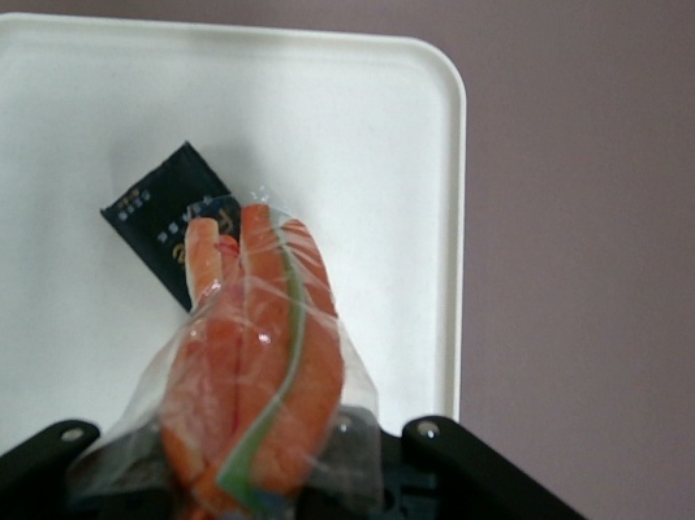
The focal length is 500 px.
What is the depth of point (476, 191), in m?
0.284
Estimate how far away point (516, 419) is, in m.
0.280
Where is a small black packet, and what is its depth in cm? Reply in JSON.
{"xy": [158, 221], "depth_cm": 23.6}
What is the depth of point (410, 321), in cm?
27.5
